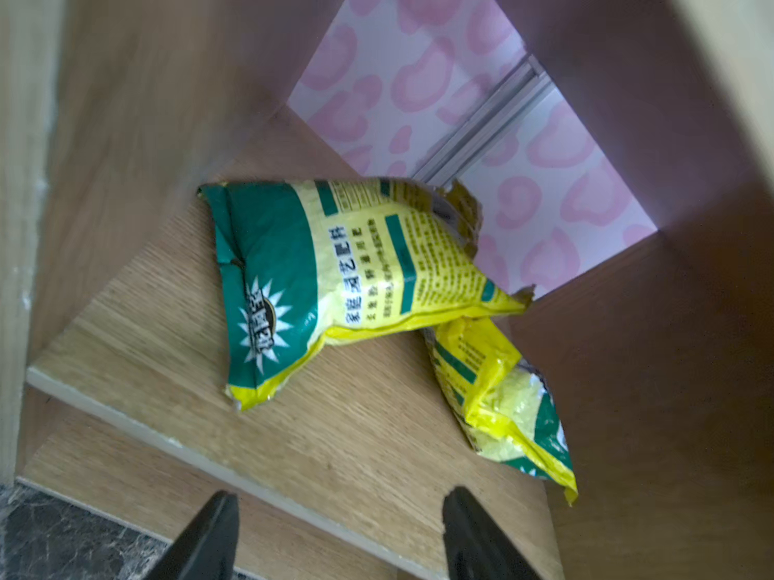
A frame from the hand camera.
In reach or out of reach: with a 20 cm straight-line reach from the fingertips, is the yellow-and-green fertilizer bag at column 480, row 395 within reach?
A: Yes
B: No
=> A
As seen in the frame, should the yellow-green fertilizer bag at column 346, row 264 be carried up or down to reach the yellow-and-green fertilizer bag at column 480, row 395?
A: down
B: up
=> A
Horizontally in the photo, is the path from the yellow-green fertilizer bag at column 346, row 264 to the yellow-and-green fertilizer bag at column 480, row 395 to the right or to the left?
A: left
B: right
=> B
